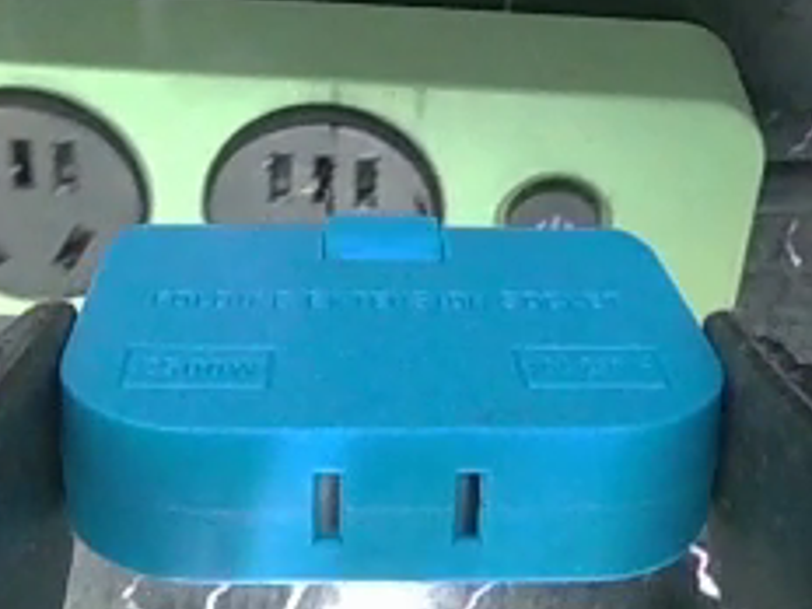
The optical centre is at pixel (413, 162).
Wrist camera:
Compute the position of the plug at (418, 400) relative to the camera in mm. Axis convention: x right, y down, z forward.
(0, 21, 124)
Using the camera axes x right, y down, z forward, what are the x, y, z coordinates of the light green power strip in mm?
(15, -9, 201)
